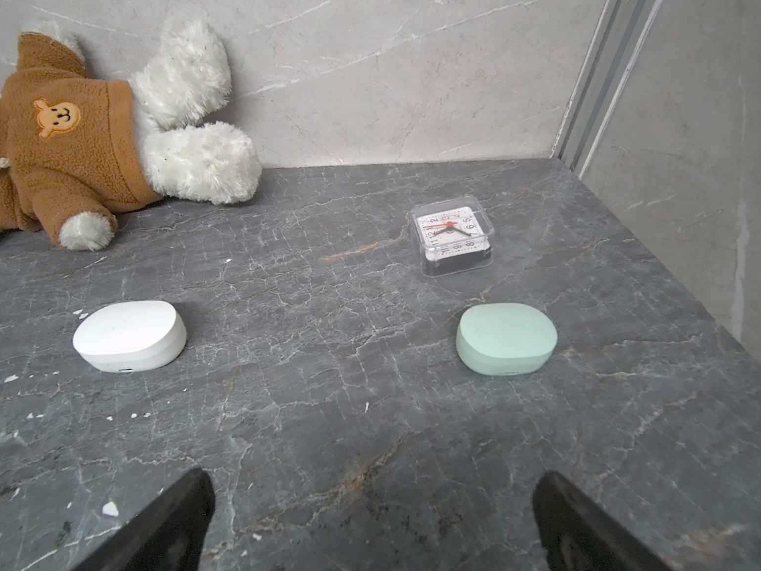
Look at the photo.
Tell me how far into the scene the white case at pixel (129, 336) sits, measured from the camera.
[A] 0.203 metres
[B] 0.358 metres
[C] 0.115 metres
A
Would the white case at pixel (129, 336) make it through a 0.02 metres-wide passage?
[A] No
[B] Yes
A
